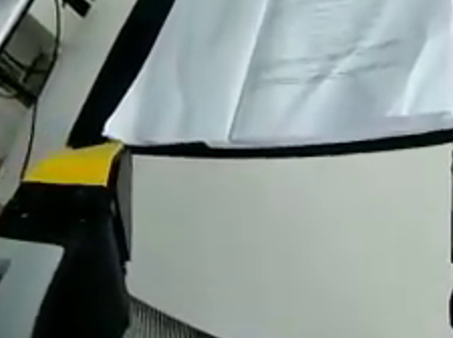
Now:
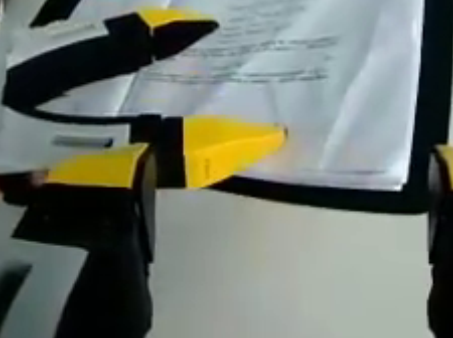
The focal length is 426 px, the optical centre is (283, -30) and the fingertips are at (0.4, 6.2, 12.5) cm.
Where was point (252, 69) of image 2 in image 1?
[340, 69]
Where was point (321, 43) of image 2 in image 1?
[389, 46]
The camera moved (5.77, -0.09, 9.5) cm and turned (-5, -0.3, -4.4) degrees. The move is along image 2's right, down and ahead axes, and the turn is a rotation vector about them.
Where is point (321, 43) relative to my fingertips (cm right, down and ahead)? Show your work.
In image 1: (389, 46)
Lens distortion: too large to triangulate
Depth by eye ≈ 20.9 cm
Right of the camera = (x - centre x) * depth / focal length = (321 - 283) * 20.9 / 426 = 1.9 cm
Down from the camera = (y - centre y) * depth / focal length = (43 - (-30)) * 20.9 / 426 = 3.6 cm
From the fingertips = (right, down, depth) - fingertips = (1.9, 3.6, 20.9) - (0.4, 6.2, 12.5) = (1.5, -2.6, 8.4) cm
If I closed now, would that point be between the fingertips? no
